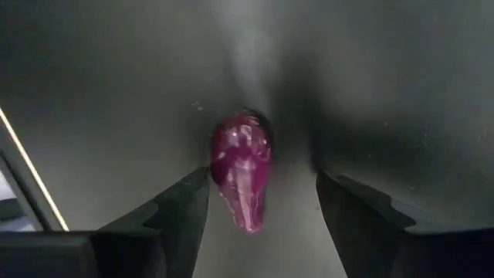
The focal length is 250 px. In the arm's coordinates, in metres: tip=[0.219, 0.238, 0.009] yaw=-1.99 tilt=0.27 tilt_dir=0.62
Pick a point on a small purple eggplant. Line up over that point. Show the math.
Small purple eggplant: pixel (241, 170)
Going straight down, the gripper lands at: (269, 179)
Gap right in the image ≈ -0.010 m
Gap up in the image ≈ 0.006 m
Image right, in the arm's axes = (cos(yaw), sin(yaw)) = (cos(-1.99), sin(-1.99)) = (-0.407, -0.913)
Image up, in the arm's axes = (-sin(yaw), cos(yaw)) = (0.913, -0.407)
Move = gap right * image right + gap up * image up = -0.010 * (-0.407, -0.913) + 0.006 * (0.913, -0.407) = (0.010, 0.007) m
Target = tip + move = (0.219, 0.238) + (0.010, 0.007) = (0.229, 0.245) m
Length of the move = sqrt(0.010^2 + 0.007^2) = 0.012 m
Lined up to begin with (within 0.02 m)? 0.012 < 0.02, so yes
